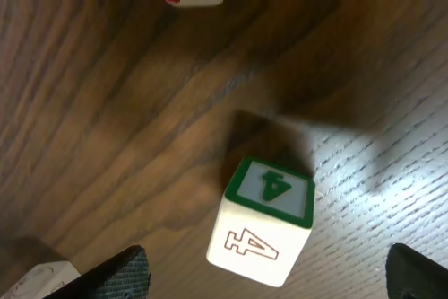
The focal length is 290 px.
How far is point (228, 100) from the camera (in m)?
0.106
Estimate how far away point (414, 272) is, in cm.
7.6
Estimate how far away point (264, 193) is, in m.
0.097
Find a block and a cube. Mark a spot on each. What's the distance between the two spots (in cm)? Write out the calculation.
Block: pixel (49, 275), depth ≈ 16.7 cm
Cube: pixel (262, 225), depth ≈ 9.0 cm
Difference in the image plane ≈ 13.2 cm
Depth difference = 16.7 − 9.0 = 7.7 cm
Distance = √(difference in the image plane² + depth difference²) = √(13.2² + 7.7²) = 15.3 cm
